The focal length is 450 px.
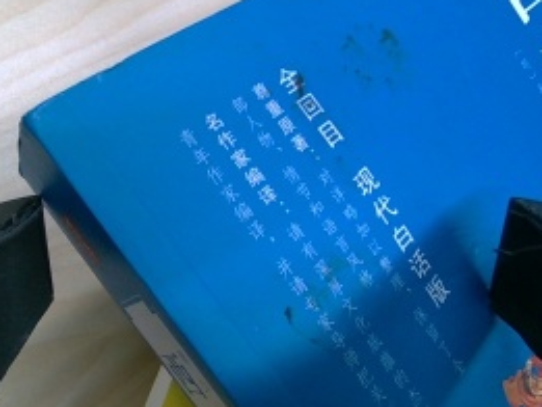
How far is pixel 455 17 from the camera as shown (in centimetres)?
10.2

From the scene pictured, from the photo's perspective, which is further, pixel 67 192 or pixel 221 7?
pixel 221 7

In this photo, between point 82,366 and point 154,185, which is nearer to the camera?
point 154,185

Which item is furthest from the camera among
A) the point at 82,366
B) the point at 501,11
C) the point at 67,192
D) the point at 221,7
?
the point at 221,7

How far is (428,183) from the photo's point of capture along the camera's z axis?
9.1 centimetres

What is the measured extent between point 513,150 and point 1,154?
6.09 inches

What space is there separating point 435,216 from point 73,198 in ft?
0.216

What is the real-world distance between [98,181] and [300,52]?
43 millimetres

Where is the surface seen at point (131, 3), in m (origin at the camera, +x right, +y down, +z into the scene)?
(-0.061, -0.088, 0.189)

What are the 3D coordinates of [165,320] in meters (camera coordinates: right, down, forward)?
(-0.016, 0.018, 0.068)

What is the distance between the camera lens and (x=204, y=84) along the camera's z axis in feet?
0.238

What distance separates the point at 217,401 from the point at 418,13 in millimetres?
86

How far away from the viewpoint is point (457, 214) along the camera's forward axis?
9.0cm

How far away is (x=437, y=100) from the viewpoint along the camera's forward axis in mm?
95

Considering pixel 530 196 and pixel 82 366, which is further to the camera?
pixel 82 366

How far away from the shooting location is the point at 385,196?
0.279 ft

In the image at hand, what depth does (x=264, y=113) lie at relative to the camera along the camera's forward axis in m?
0.077

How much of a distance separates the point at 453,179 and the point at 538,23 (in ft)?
0.161

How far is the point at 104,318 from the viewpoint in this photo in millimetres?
153

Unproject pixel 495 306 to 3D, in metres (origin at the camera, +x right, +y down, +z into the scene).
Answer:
(0.039, 0.018, 0.084)

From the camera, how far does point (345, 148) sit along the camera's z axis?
0.272ft

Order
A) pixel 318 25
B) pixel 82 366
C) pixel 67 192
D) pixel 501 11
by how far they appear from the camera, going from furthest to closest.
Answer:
1. pixel 82 366
2. pixel 501 11
3. pixel 318 25
4. pixel 67 192

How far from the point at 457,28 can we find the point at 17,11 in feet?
0.517
